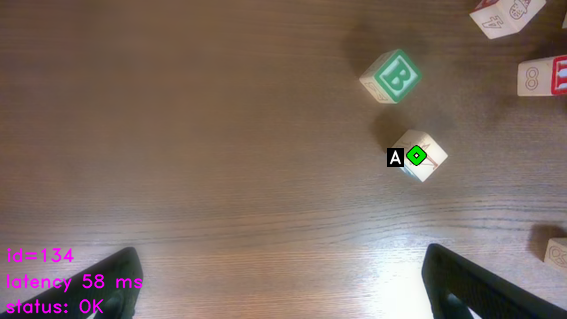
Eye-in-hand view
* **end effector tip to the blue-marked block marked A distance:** 18.2 centimeters
